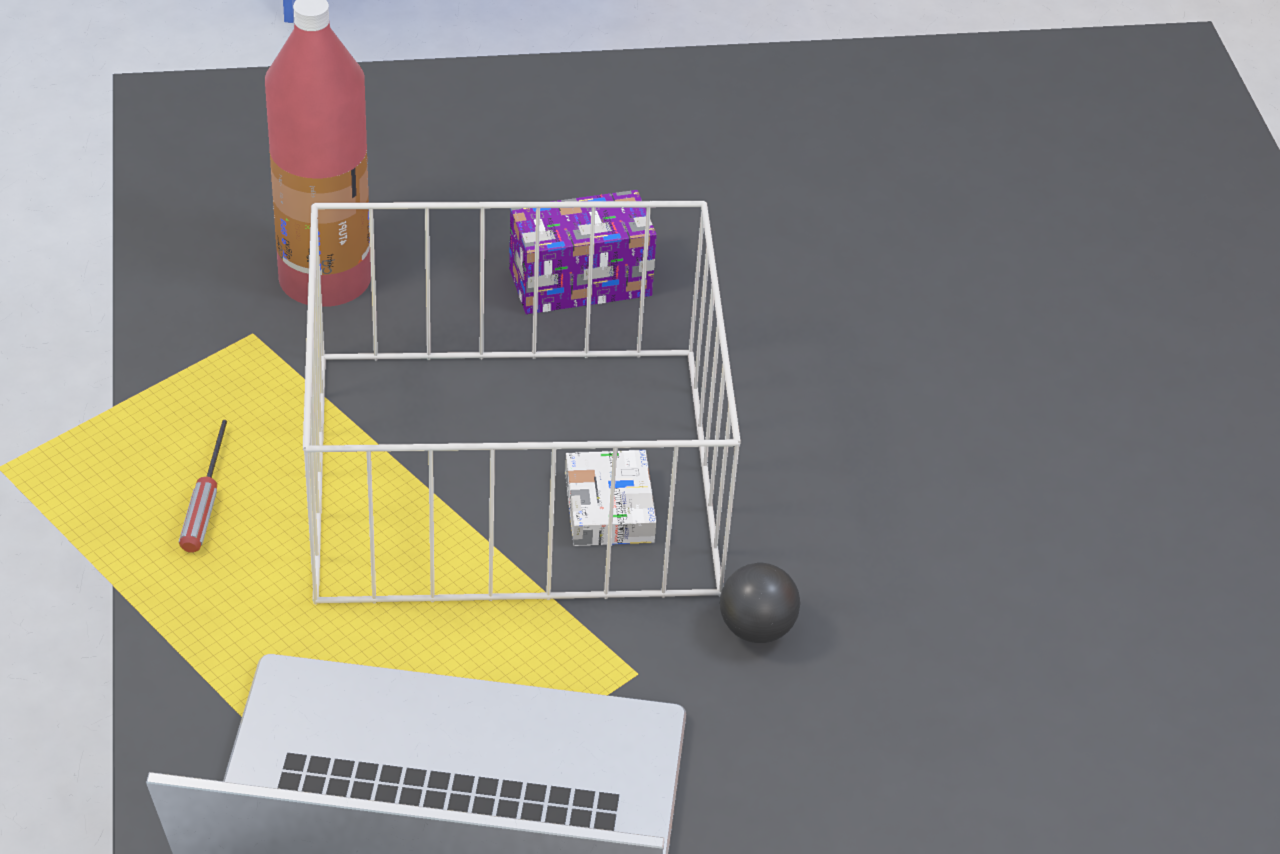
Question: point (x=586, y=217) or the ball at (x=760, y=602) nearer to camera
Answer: ball at (x=760, y=602)

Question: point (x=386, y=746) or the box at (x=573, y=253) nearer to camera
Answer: point (x=386, y=746)

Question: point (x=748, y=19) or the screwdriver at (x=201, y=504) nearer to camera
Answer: screwdriver at (x=201, y=504)

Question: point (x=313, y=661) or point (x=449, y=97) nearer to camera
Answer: point (x=313, y=661)

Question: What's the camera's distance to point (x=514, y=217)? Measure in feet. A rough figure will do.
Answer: 8

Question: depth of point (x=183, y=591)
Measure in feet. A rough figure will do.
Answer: 7

